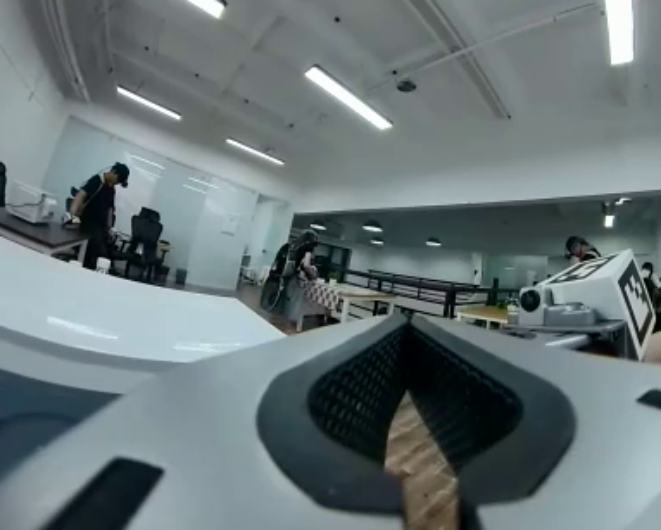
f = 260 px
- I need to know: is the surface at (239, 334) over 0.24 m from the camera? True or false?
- true
